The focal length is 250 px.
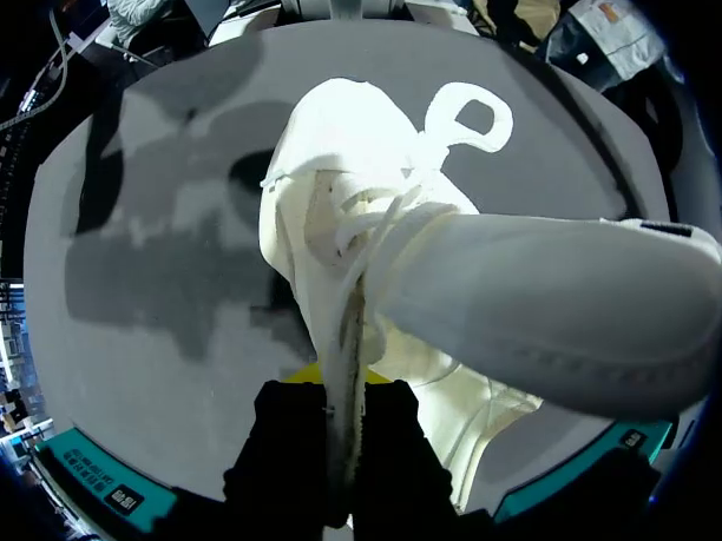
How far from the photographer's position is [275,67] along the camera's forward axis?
0.19m

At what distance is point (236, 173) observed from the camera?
0.596ft

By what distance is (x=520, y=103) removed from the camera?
7.72 inches

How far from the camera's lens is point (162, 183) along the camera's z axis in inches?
7.01

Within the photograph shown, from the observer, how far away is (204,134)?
0.18 m

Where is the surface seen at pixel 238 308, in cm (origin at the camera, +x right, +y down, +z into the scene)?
(-9.6, 3.0, 17.8)

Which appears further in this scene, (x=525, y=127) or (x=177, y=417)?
(x=525, y=127)

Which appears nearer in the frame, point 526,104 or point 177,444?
point 177,444

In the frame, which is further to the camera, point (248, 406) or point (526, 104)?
point (526, 104)

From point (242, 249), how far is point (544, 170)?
300 mm

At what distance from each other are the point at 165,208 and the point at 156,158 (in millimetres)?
68

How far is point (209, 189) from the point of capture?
18.0cm

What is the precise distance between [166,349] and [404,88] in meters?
0.34

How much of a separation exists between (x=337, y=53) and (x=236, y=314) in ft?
0.91

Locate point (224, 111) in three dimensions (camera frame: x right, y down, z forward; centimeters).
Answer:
(-13.3, -15.8, 18.3)

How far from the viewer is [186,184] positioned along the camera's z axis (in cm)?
17.9

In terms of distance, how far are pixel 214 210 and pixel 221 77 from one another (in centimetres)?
17.1

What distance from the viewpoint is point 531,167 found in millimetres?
193

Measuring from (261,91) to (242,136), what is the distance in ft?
0.19

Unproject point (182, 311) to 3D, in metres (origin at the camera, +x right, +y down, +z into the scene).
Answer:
(-0.155, 0.037, 0.176)

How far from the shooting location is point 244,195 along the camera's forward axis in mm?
182
